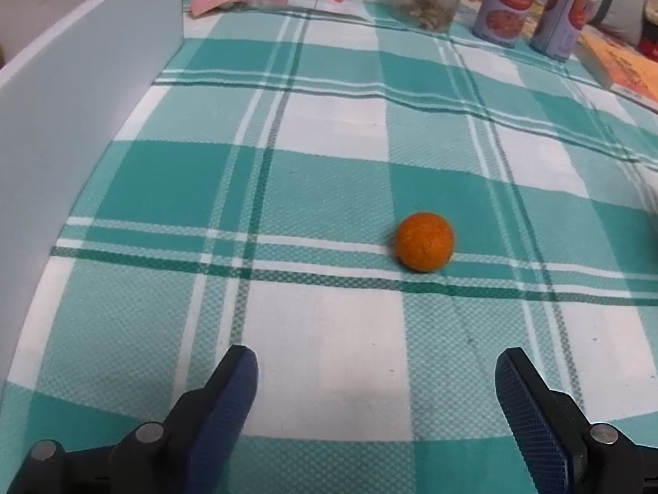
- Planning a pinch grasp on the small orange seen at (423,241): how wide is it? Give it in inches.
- Roughly 1.2 in.
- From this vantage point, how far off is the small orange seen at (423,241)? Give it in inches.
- Roughly 7.9 in.
